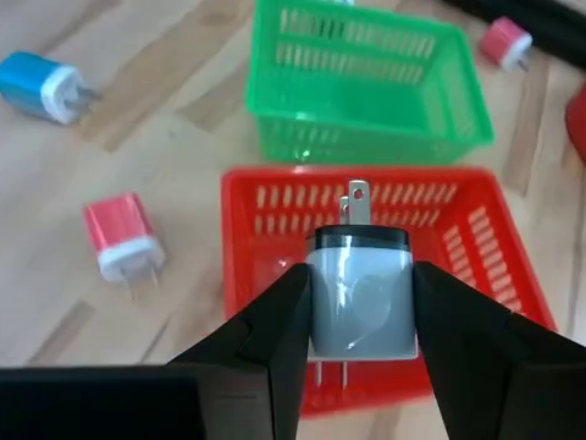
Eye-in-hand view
Would lining up on the pink charger seen at (507, 42) mean heading right?
yes
tcp to the pink charger seen at (507, 42) along the approach axis, how far
Use metres.
0.298
What is the vertical displacement of the pink charger seen at (507, 42) from the gripper axis in the end effector's frame? Use metres. Count up as positive.
0.080
